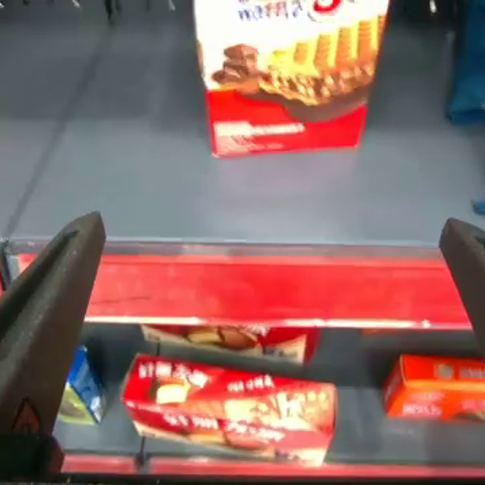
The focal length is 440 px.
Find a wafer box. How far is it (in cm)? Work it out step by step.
Location: (287, 68)
Edges: (202, 78), (375, 78)
Apparent size = 375 − 202 = 173 px
True size ≈ 10.2 cm
Depth = focal length × true size / apparent size = 440 × 10.2 / 173 = 25.9 cm
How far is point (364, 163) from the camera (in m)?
0.287
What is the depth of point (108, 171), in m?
0.286
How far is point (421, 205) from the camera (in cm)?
26.0
